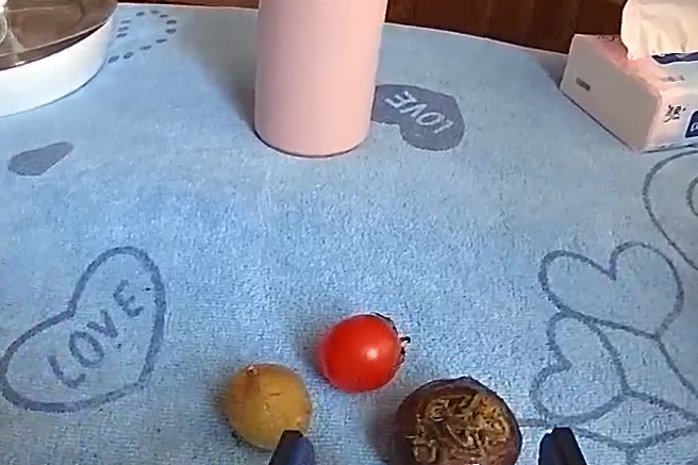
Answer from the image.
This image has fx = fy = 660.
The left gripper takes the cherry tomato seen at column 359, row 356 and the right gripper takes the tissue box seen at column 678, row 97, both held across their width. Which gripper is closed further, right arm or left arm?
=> left arm
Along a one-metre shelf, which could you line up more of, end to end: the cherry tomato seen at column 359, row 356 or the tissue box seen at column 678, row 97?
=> the cherry tomato
